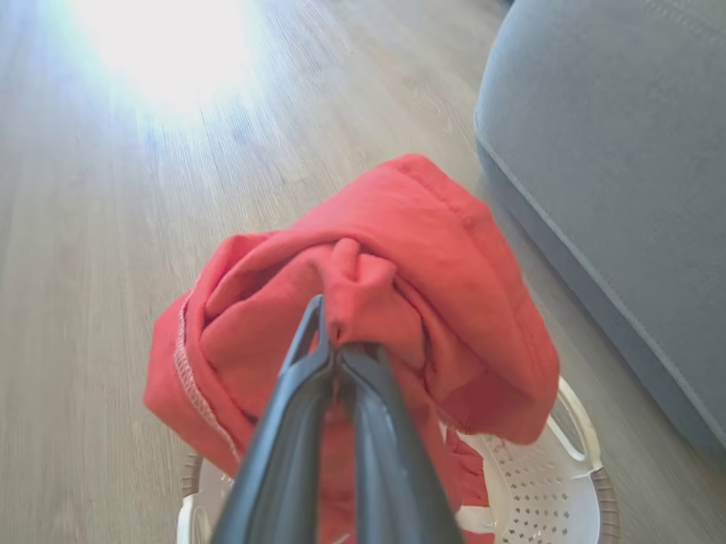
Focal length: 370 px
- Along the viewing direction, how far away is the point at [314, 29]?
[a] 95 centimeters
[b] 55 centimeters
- [a]
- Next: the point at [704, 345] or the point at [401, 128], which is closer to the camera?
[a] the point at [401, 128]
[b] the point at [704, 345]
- [b]
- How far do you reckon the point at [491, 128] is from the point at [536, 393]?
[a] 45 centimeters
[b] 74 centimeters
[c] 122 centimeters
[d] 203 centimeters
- [a]
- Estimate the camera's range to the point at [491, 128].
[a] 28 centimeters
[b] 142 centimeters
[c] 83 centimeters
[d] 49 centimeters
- [d]
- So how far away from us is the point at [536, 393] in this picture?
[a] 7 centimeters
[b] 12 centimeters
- [b]
